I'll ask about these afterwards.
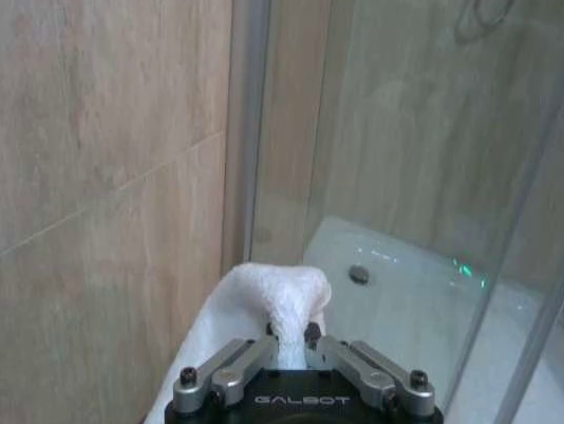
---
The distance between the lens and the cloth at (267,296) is 7.1 inches.
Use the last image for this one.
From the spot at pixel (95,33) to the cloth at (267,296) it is 9.0 inches.
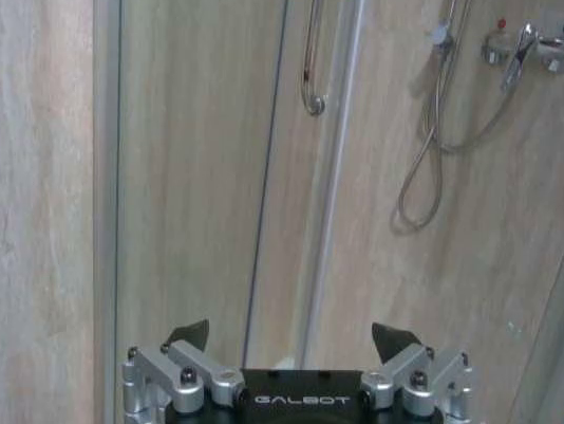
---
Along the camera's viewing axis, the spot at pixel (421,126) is 43.6 inches out.
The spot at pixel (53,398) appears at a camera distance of 27.4 inches.
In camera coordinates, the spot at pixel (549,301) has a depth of 37.7 inches.
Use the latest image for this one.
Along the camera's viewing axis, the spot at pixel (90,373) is 29.3 inches out.
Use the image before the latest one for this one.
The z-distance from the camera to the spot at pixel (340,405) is 4.9 inches.
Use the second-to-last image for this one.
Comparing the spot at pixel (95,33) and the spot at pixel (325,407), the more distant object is the spot at pixel (95,33).
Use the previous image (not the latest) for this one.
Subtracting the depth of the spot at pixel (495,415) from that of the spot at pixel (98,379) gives -6.1 inches.
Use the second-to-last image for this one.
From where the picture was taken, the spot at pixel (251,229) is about 21.8 inches away.
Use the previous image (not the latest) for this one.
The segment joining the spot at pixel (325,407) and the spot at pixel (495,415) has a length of 21.1 inches.
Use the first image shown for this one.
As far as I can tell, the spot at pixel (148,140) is 14.4 inches from the camera.
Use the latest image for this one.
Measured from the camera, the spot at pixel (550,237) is 37.2 inches away.
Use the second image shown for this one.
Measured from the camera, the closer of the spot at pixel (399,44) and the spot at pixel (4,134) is the spot at pixel (4,134).
